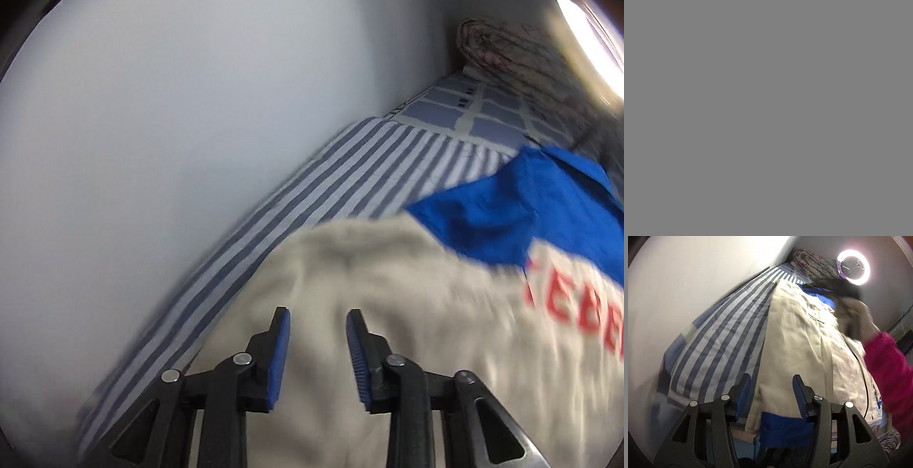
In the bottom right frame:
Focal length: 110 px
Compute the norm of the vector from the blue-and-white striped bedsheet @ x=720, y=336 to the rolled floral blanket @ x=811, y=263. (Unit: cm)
132.4 centimeters or so.
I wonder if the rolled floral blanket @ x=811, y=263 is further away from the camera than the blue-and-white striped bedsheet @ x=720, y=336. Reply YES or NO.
YES.
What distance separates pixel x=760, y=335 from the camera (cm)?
Approximately 22.5 centimeters.
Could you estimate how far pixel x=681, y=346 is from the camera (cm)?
I'd say 14.7 centimeters.
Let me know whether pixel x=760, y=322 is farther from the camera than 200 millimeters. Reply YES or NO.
YES.
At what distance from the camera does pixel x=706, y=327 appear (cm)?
18.3 centimeters or so.
